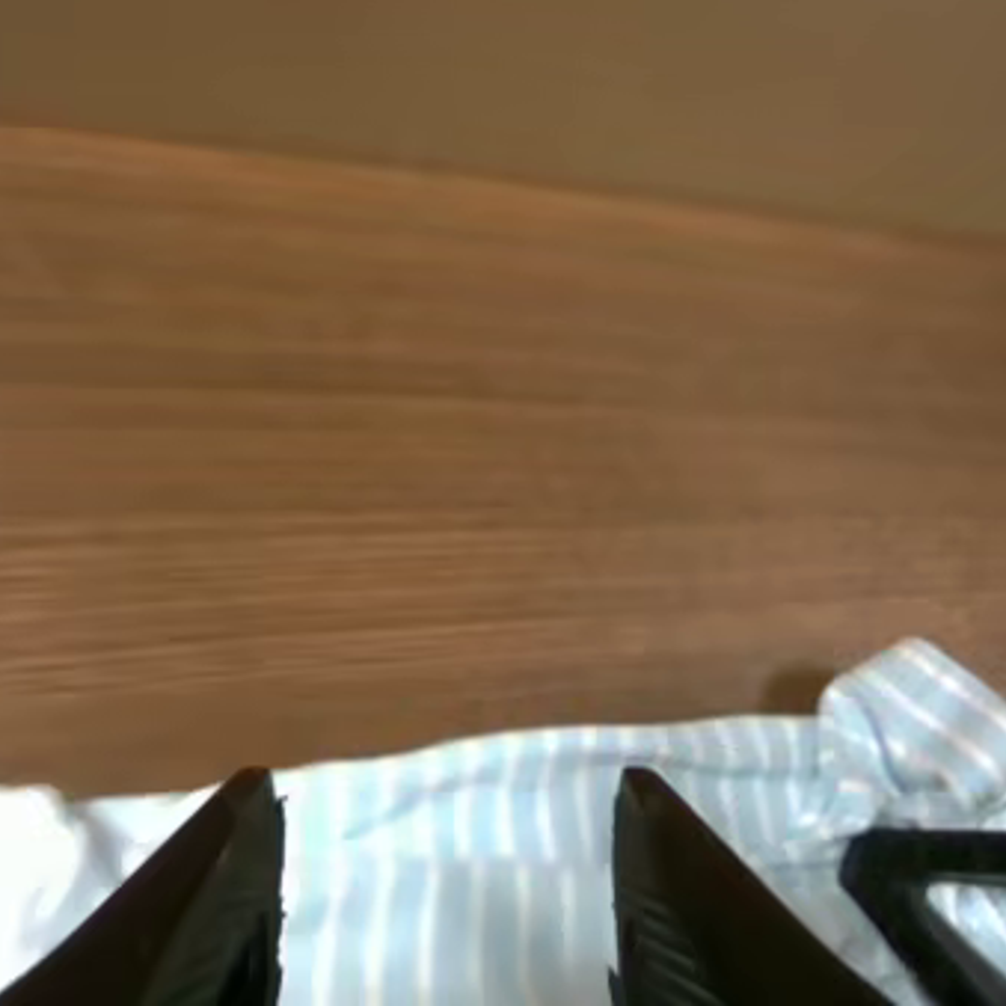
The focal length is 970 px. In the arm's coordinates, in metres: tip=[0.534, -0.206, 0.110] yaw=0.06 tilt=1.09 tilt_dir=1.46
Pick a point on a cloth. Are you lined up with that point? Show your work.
Cloth: at (449, 838)
Where the gripper would land if lowered straight down: (262, 973)
Error right in the picture ~ 0.038 m
Error up in the picture ~ 0.029 m
Picture right, in the arm's axes = (cos(yaw), sin(yaw)) = (cos(0.06), sin(0.06)) = (0.998, 0.060)
Picture up, in the arm's axes = (-sin(yaw), cos(yaw)) = (-0.060, 0.998)
Move = error right * picture right + error up * picture up = 0.038 * (0.998, 0.060) + 0.029 * (-0.060, 0.998) = (0.036, 0.031) m
New position = tip + move = (0.534, -0.206) + (0.036, 0.031) = (0.570, -0.175) m
Length of the move = sqrt(0.036**2 + 0.031**2) = 0.048 m
Lined up (within 0.02 m)? 0.048 >= 0.02, so no
